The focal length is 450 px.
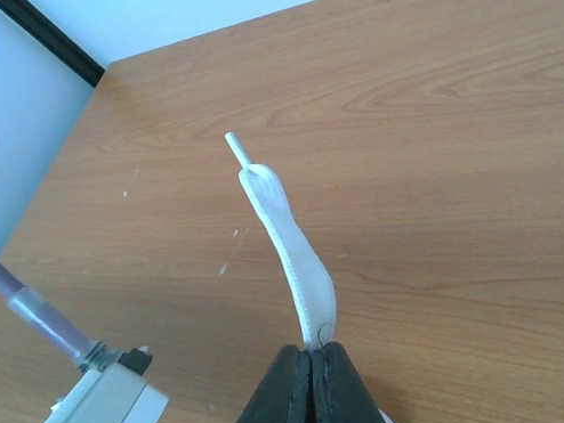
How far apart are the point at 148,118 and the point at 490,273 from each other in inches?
20.08

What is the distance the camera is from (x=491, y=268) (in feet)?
0.981

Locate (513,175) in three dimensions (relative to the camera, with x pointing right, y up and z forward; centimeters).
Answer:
(17.3, 2.7, 32.4)

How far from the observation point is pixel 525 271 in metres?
0.286

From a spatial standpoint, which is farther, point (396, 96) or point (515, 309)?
point (396, 96)

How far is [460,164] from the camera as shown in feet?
1.152

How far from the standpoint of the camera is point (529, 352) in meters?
0.263

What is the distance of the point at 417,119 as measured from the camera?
0.397 metres

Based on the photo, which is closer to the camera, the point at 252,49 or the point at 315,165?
the point at 315,165

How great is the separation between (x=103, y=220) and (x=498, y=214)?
0.456m

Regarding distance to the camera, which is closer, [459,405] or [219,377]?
[459,405]

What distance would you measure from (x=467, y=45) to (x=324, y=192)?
0.195 metres

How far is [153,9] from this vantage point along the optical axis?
2.248ft

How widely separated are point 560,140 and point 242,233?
0.919 feet

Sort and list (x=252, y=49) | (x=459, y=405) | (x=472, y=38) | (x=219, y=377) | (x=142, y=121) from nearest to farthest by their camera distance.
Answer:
(x=459, y=405) → (x=219, y=377) → (x=472, y=38) → (x=252, y=49) → (x=142, y=121)

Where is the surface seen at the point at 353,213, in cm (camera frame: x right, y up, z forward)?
(6.1, -0.2, 38.1)

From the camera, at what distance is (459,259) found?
314 millimetres

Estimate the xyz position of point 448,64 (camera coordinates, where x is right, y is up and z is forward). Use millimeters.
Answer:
(156, 139, 411)

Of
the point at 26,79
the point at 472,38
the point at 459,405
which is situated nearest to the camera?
the point at 459,405

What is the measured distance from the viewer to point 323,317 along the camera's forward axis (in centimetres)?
9.7

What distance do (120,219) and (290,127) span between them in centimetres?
23.9

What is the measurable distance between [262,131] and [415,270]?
0.248 metres

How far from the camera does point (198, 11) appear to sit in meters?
0.665
